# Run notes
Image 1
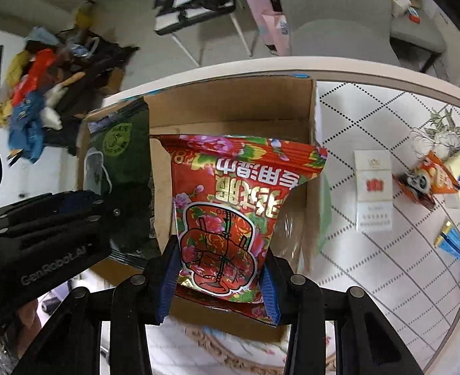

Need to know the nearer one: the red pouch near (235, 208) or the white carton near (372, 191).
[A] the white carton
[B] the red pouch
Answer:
[B]
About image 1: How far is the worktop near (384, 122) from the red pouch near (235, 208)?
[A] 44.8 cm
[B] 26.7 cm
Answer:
[B]
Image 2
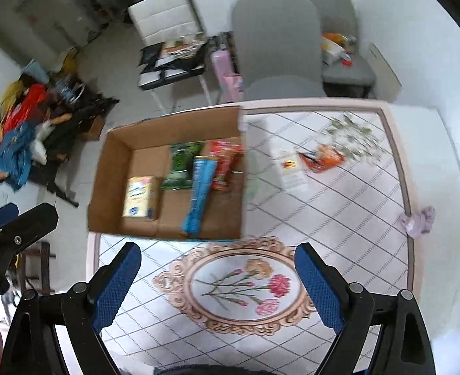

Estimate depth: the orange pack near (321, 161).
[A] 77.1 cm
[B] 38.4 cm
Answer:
[B]
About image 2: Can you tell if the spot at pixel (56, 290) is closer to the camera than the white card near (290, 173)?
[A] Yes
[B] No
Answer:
[B]
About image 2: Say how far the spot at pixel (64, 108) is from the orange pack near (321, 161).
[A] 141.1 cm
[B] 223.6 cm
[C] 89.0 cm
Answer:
[B]
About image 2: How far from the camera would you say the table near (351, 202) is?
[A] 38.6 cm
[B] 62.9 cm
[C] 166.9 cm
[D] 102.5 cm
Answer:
[A]
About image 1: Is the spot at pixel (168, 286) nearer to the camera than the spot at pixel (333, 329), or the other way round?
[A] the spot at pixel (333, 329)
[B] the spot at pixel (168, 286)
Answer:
[B]
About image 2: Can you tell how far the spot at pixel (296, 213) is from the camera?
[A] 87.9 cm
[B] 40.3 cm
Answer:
[B]
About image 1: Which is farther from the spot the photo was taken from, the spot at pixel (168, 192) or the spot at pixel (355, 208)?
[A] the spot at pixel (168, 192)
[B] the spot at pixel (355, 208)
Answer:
[A]
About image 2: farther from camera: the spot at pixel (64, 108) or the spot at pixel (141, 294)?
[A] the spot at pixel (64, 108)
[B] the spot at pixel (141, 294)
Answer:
[A]
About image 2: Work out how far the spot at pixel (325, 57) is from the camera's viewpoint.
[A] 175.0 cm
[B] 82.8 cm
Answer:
[B]
